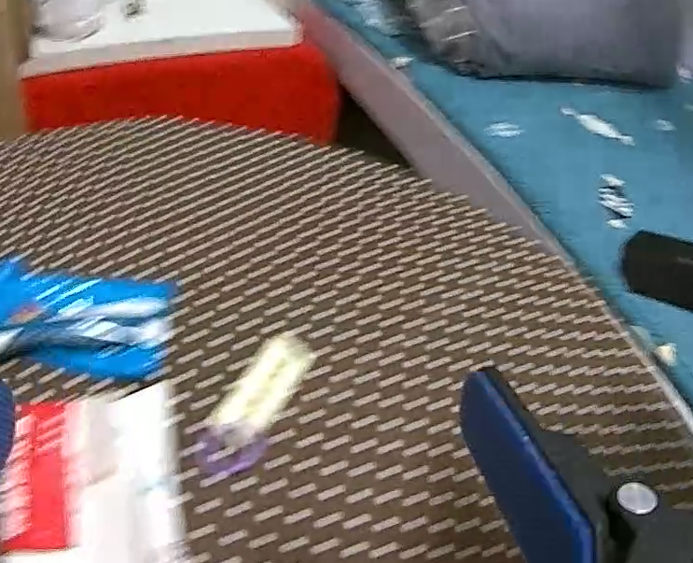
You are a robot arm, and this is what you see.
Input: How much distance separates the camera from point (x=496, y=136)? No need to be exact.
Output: Roughly 1.03m from the viewpoint.
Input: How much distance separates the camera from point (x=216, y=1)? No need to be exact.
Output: Roughly 1.40m from the viewpoint.
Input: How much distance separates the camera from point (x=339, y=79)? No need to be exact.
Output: Roughly 1.44m from the viewpoint.
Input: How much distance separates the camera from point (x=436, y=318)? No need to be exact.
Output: Roughly 0.31m from the viewpoint.
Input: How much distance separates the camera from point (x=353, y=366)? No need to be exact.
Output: Roughly 0.28m from the viewpoint.
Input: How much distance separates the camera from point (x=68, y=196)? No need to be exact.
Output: Roughly 0.32m from the viewpoint.
